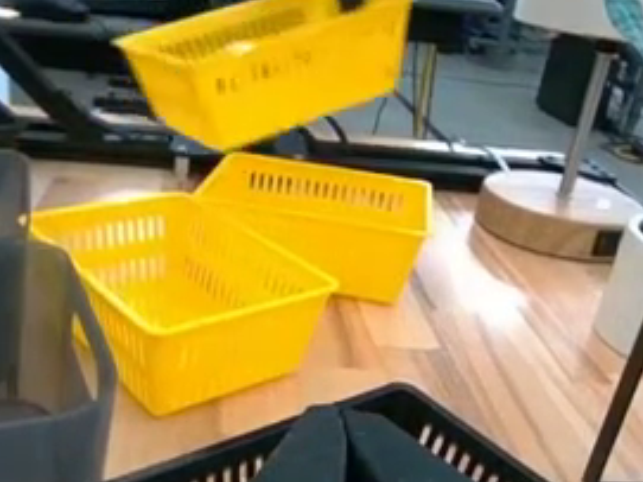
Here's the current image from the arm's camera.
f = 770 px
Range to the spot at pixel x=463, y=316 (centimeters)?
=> The distance from the camera to the spot at pixel x=463, y=316 is 51.6cm.
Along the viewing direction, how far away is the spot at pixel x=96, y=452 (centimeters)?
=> The spot at pixel x=96, y=452 sits 25.6cm from the camera.
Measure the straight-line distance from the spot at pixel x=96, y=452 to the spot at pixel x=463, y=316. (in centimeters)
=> Between the spot at pixel x=96, y=452 and the spot at pixel x=463, y=316, the distance is 31.2cm.
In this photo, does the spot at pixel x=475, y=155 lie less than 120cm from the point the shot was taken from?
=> Yes
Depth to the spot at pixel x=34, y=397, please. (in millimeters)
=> The z-distance from the camera to the spot at pixel x=34, y=397 is 365mm.
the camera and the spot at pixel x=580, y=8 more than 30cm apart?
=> Yes
